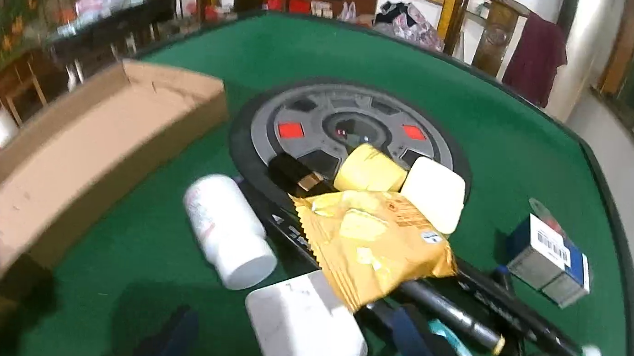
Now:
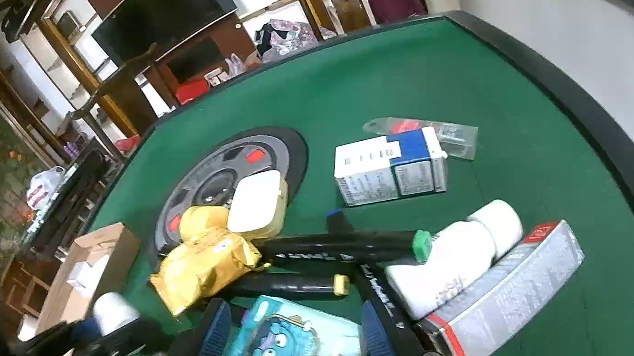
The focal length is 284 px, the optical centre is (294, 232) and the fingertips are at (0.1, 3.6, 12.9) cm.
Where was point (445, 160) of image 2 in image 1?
[583, 291]
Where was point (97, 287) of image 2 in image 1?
[150, 138]
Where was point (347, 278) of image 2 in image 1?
[504, 343]
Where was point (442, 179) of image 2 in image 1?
[568, 301]
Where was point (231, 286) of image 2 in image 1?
[404, 283]
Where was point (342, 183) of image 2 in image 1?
[527, 252]
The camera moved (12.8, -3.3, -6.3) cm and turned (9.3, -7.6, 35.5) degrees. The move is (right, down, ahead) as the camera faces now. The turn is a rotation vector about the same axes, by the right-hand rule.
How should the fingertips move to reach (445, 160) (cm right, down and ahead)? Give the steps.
In image 1: (583, 291)
Lens distortion: too large to triangulate
Estimated depth ≈ 16.2 cm
Right of the camera ≈ 9.8 cm
Down from the camera ≈ -4.7 cm
Offset = (right, down, depth) − fingertips = (9.8, -4.7, 16.2) − (0.1, 3.6, 12.9) = (9.7, -8.3, 3.3) cm
Between the fingers? no
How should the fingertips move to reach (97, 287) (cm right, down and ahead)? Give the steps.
In image 1: (150, 138)
Lens distortion: too large to triangulate
Estimated depth ≈ 25.5 cm
Right of the camera ≈ -22.0 cm
Down from the camera ≈ 6.1 cm
Offset = (right, down, depth) − fingertips = (-22.0, 6.1, 25.5) − (0.1, 3.6, 12.9) = (-22.1, 2.5, 12.6) cm
Between the fingers? no
